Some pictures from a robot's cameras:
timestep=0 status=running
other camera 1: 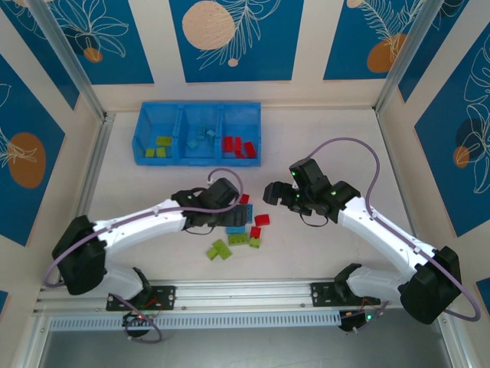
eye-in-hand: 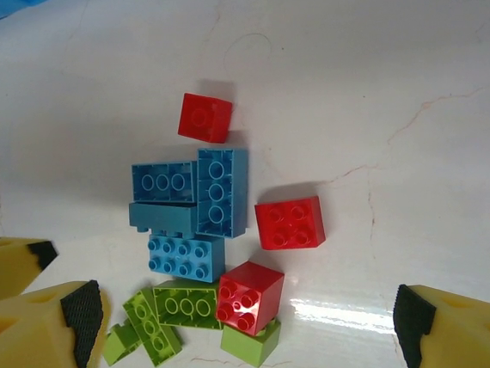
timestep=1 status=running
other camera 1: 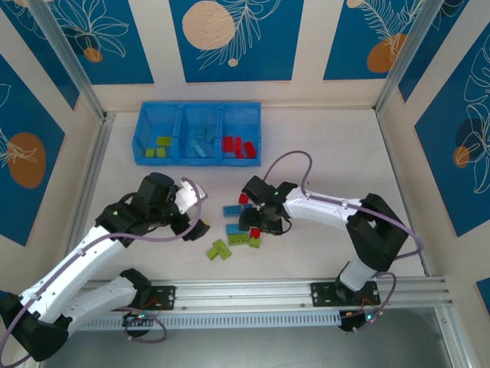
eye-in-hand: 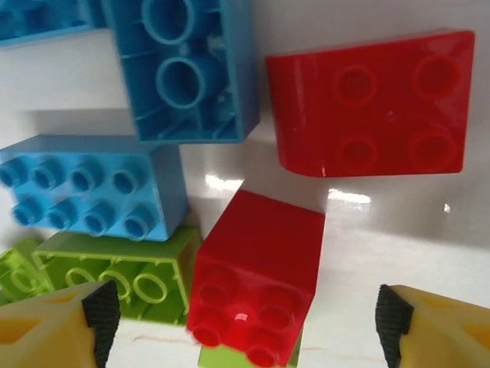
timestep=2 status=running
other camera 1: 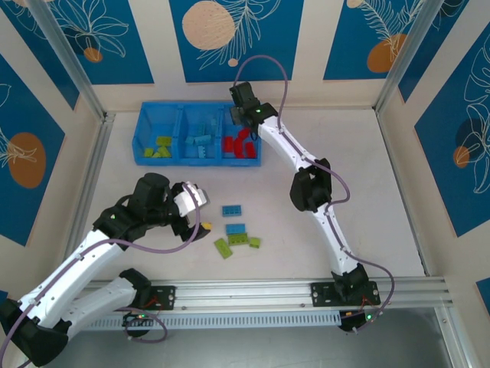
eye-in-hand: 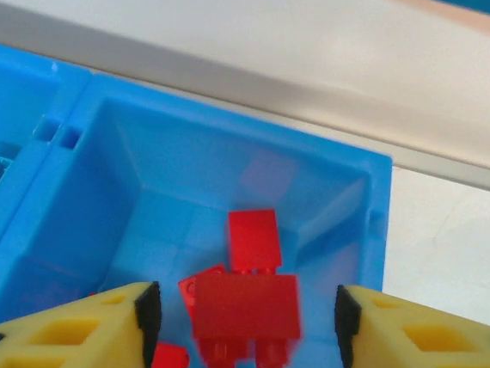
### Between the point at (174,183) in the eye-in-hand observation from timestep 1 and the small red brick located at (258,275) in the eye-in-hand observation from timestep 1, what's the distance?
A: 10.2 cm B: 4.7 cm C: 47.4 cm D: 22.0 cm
B: 4.7 cm

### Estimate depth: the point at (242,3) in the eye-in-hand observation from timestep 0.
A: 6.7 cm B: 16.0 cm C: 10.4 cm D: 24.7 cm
D: 24.7 cm

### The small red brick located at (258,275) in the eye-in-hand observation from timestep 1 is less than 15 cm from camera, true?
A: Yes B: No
A: Yes

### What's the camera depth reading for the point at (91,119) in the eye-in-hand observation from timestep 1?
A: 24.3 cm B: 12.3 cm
B: 12.3 cm

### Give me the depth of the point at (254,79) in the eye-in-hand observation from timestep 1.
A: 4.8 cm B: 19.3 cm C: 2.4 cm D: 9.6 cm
D: 9.6 cm

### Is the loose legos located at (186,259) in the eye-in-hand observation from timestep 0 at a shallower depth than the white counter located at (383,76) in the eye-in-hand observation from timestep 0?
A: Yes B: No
B: No

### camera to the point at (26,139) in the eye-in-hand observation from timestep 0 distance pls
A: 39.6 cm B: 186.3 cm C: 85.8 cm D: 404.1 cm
A: 39.6 cm

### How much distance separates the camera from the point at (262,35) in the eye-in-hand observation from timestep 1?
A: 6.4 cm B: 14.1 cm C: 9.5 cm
C: 9.5 cm

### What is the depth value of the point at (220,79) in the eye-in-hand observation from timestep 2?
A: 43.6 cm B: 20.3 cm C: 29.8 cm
C: 29.8 cm

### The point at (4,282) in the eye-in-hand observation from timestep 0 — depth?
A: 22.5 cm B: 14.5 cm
A: 22.5 cm

